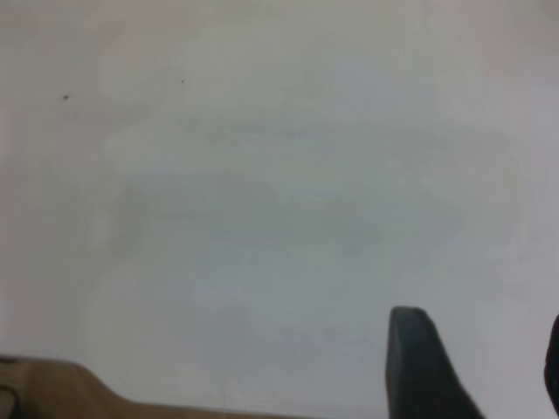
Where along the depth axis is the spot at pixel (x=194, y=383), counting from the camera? 40.7 centimetres or so.
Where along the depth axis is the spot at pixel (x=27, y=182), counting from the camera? 48.1 centimetres or so.
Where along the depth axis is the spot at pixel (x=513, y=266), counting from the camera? 43.8 centimetres or so.
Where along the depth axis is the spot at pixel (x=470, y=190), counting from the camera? 46.7 centimetres or so.
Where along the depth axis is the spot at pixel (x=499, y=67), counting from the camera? 52.0 centimetres or so.
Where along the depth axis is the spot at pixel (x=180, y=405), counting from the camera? 40.1 centimetres or so.
